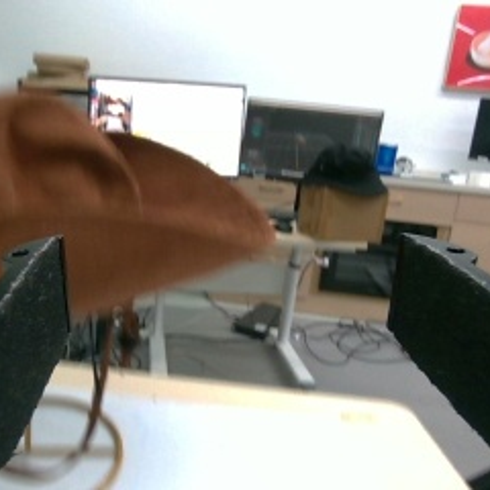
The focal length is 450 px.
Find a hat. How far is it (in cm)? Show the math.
Location: (341, 170)
Edge pixels: (343, 191), (352, 149)
Span in pixels = √((352 − 343)² + (191 − 149)²) = 43 px
Actual span ≈ 14.8 cm
Distance = focal length × actual span ÷ span in pixels = 450 × 14.8 ÷ 43 = 154.9 cm
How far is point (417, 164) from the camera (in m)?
2.86
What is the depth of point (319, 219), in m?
1.51
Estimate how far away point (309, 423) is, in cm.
47.0
